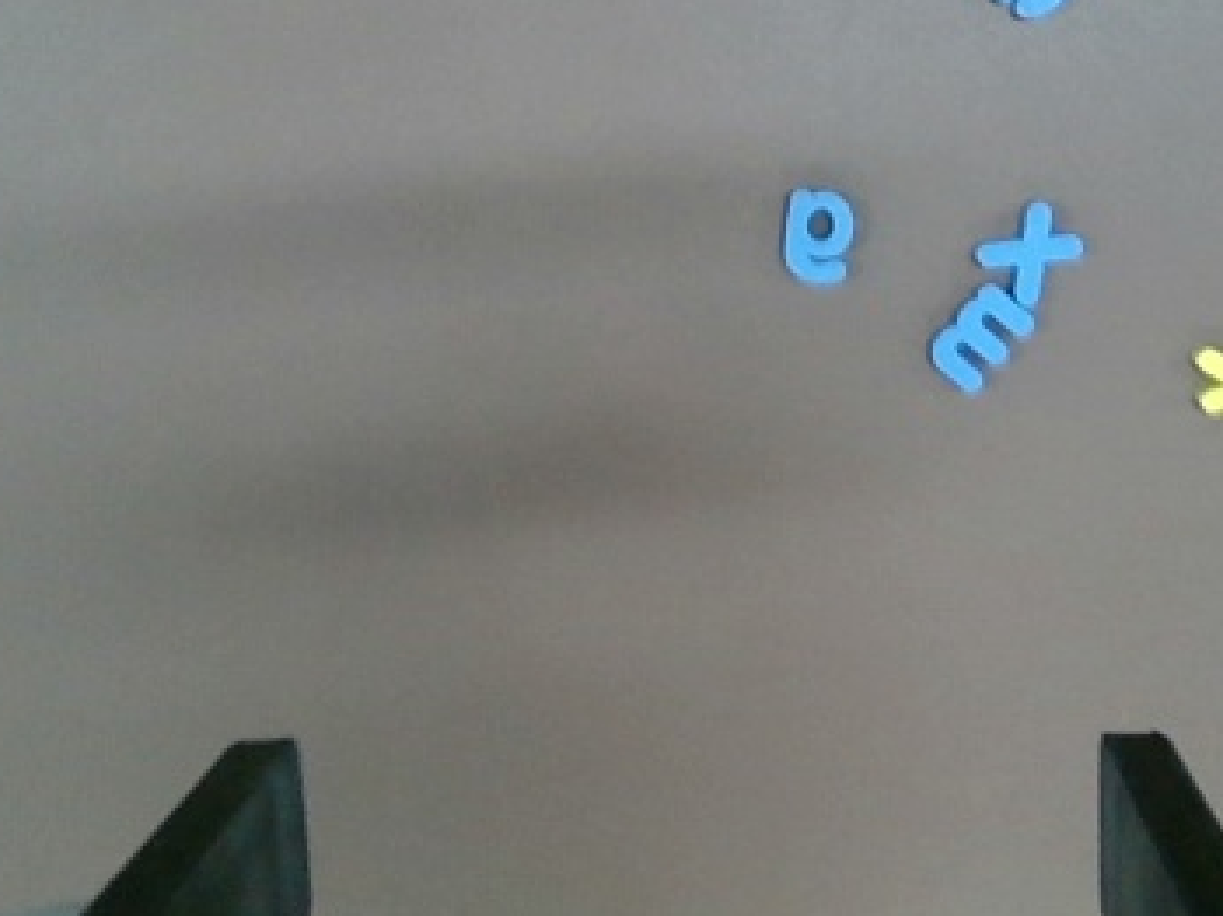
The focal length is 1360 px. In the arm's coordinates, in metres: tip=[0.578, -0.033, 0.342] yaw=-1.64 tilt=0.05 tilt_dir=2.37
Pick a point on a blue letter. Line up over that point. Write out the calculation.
Blue letter: pixel (812, 256)
Spot straight below the gripper: (784, 285)
Gap right in the image ≈ 0.010 m
Gap up in the image ≈ 0.011 m
Image right, in the arm's axes = (cos(yaw), sin(yaw)) = (cos(-1.64), sin(-1.64)) = (-0.069, -0.998)
Image up, in the arm's axes = (-sin(yaw), cos(yaw)) = (0.998, -0.069)
Move = gap right * image right + gap up * image up = 0.010 * (-0.069, -0.998) + 0.011 * (0.998, -0.069) = (0.010, -0.011) m
New position = tip + move = (0.578, -0.033) + (0.010, -0.011) = (0.588, -0.044) m
Length of the move = sqrt(0.010^2 + (-0.011)^2) = 0.015 m
Already lined up (within 0.02 m)? 0.015 < 0.02, so yes
